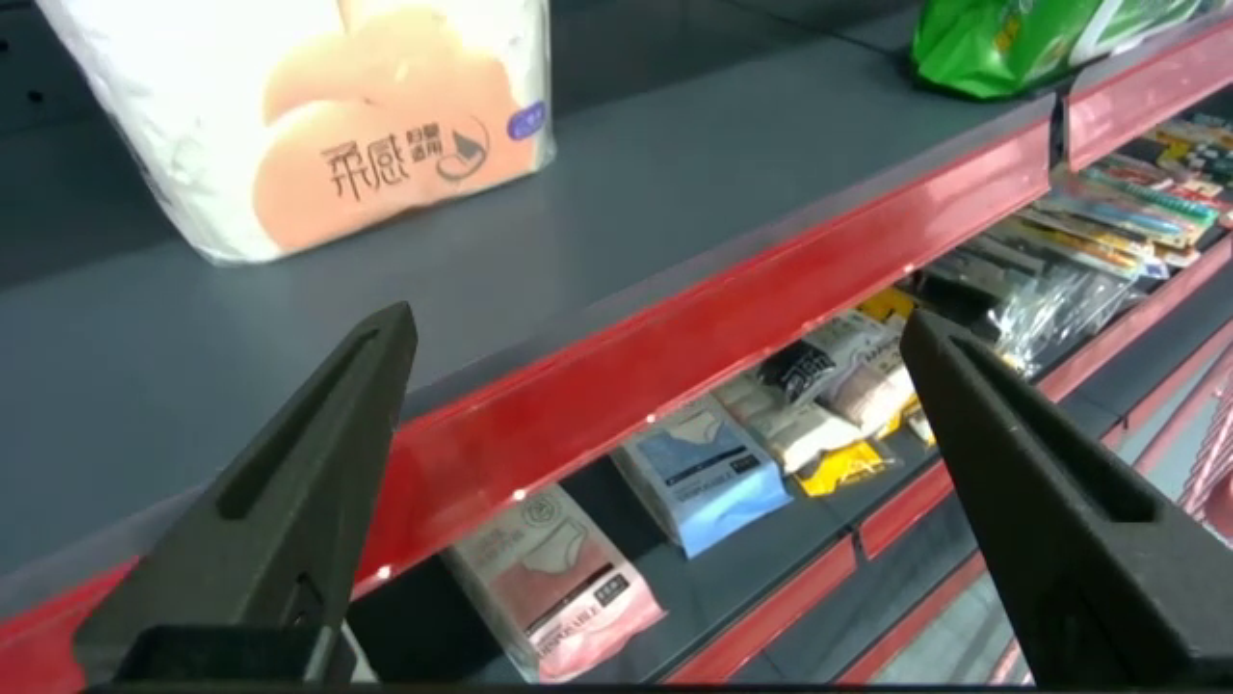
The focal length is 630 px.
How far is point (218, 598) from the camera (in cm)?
6.7
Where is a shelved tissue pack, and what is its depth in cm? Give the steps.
Location: (314, 114)
Opposite edges: (122, 132), (548, 132)
Size in the image = 548 - 122 = 426 px
Physical size ≈ 15.3 cm
Depth = focal length · physical size / size in the image = 630 · 15.3 / 426 = 22.6 cm
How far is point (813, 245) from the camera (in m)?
0.262
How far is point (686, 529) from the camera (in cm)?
60.3
